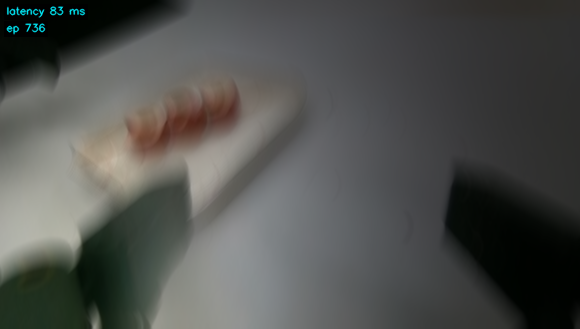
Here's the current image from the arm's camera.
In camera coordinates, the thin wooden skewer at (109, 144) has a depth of 9.9 in.
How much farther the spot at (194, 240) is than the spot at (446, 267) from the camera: 1.5 in.
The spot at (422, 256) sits 5.3 in from the camera.
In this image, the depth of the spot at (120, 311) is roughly 2.3 in.
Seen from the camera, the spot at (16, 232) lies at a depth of 7.9 in.
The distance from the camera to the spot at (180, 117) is 8.6 in.
